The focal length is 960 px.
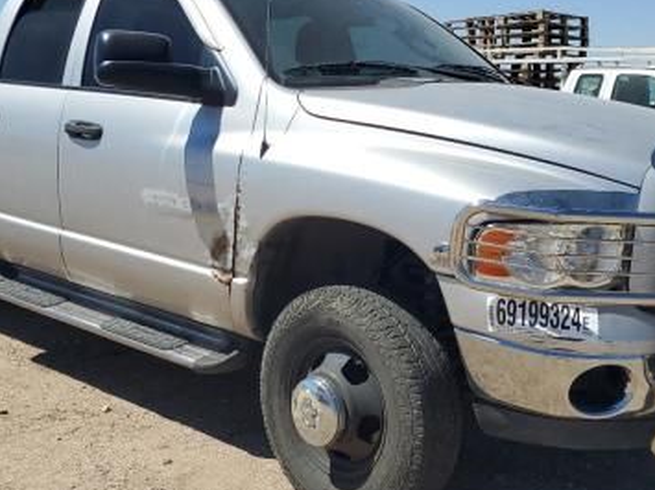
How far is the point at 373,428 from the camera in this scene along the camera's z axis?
3.27 metres

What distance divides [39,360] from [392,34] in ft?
8.26

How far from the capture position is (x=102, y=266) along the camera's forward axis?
4.18 m

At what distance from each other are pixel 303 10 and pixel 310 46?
272 mm

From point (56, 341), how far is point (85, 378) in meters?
0.71

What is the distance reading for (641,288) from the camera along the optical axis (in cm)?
273

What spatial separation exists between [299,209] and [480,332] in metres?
0.79

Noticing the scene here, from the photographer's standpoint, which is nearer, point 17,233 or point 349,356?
point 349,356

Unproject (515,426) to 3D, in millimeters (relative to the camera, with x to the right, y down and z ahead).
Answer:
(574, 554, 2937)

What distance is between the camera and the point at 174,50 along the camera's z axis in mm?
4002

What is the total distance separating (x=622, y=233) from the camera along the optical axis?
2.74 meters

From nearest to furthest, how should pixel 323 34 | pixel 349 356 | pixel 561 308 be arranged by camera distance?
pixel 561 308
pixel 349 356
pixel 323 34

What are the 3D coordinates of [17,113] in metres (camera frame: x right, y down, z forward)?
(-1.45, -0.62, 4.50)

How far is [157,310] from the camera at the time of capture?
4169 millimetres

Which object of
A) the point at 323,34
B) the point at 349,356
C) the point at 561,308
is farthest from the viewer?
the point at 323,34

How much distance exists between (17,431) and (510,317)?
2339 mm

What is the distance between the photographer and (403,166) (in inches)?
120

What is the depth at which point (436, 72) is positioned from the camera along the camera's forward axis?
13.4 ft

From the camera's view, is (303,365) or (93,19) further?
(93,19)

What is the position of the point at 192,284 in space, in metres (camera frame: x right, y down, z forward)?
(-0.53, 0.16, 3.78)

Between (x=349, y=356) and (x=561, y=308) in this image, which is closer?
(x=561, y=308)

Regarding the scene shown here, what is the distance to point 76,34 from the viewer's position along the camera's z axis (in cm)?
441

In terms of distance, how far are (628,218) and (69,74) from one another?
2.74 meters
